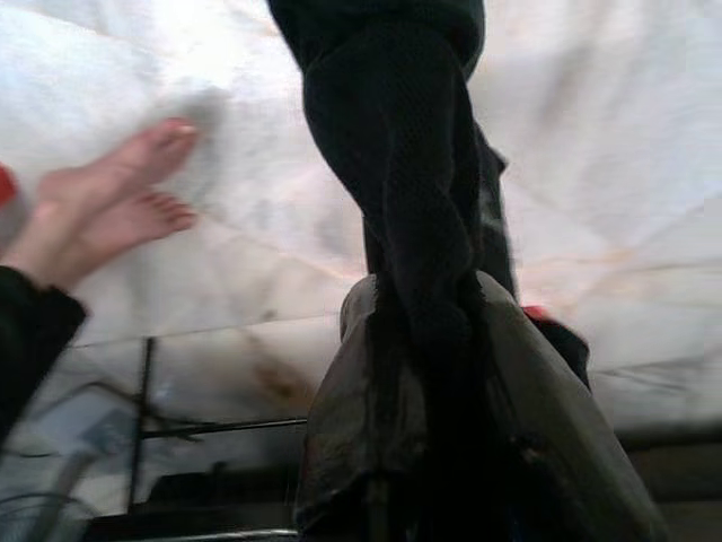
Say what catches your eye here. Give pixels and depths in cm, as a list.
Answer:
- black cloth [406,203]: 7.5 cm

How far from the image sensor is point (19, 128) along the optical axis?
71.3cm

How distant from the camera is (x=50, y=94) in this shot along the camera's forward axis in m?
0.682

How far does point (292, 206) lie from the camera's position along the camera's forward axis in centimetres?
77.8

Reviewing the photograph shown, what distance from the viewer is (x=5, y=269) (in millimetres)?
553

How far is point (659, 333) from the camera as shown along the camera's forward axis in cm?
93.5

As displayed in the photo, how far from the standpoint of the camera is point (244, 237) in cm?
81.6

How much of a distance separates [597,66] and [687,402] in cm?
79.1

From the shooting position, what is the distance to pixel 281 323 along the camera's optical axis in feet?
3.172

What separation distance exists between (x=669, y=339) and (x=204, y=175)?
960 millimetres

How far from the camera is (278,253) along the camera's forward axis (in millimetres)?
835

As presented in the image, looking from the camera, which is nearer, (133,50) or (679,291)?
(133,50)

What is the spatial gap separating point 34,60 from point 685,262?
44.24 inches

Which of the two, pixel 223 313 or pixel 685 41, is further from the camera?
pixel 223 313

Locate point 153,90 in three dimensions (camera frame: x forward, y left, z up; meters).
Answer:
(0.672, 0.307, 0.260)

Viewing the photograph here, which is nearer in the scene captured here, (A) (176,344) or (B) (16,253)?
(B) (16,253)

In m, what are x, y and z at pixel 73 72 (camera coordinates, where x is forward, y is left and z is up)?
(0.657, 0.416, 0.280)

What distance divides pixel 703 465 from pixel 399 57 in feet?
3.596
